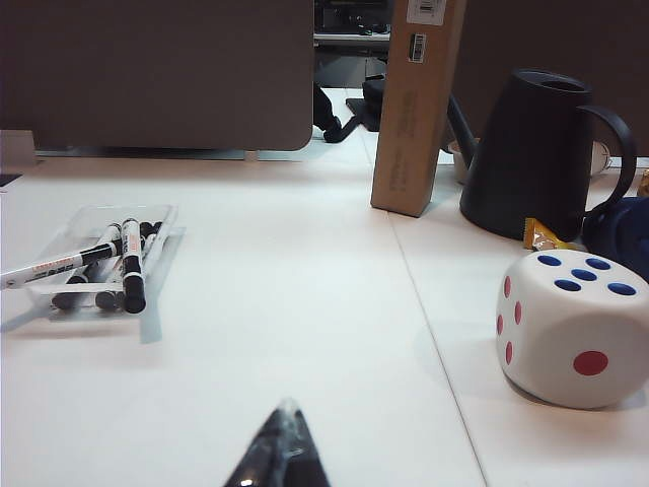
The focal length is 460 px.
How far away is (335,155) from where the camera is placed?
0.81 meters

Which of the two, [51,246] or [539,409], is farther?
[51,246]

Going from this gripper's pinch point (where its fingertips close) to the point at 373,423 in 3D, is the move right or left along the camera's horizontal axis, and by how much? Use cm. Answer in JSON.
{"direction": "right", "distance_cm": 3.7}

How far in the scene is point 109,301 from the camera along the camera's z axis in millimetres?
381

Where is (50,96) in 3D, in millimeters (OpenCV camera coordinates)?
(-415, -215, 686)

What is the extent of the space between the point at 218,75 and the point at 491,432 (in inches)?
23.52

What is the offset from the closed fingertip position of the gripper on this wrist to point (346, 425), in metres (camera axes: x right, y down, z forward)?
(0.019, 0.079, 0.197)

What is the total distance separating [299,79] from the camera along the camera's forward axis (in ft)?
2.27

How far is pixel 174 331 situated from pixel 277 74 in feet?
1.48

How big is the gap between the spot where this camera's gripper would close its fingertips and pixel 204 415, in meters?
0.23

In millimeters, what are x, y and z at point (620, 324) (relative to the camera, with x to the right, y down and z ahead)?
(173, 49, 277)

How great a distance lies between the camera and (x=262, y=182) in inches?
26.88

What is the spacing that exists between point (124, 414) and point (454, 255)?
0.35 meters

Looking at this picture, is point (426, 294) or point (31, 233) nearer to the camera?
point (426, 294)

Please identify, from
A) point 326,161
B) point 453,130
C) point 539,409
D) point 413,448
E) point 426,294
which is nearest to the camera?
point 413,448

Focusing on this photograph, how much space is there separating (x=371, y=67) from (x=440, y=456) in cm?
338.9

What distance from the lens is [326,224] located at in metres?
0.56

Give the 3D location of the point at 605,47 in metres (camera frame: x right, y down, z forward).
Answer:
(0.420, -0.298, 0.705)

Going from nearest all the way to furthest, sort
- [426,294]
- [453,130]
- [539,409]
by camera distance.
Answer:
[539,409] < [426,294] < [453,130]

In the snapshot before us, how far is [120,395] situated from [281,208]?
33.1 centimetres

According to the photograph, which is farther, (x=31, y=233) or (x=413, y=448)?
(x=31, y=233)

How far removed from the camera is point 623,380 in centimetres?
29.3

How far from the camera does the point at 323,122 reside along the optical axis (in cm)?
88.9

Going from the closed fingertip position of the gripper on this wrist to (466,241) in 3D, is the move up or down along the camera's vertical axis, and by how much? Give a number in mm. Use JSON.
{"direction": "up", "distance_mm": 37}

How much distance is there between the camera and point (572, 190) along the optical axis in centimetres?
51.2

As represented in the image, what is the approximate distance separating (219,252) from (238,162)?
30.7 centimetres

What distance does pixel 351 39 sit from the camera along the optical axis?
10.632ft
